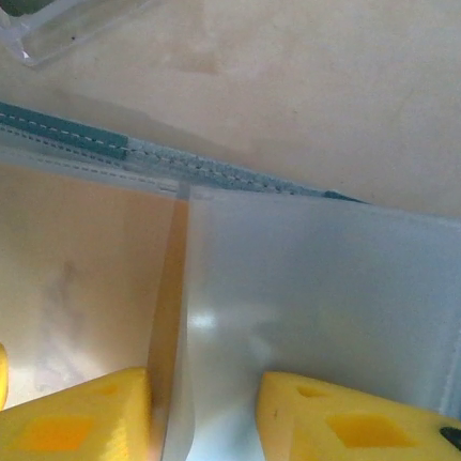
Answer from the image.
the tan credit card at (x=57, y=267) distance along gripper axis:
1.5 cm
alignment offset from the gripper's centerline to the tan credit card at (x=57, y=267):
left by 3.7 cm, up by 2.2 cm
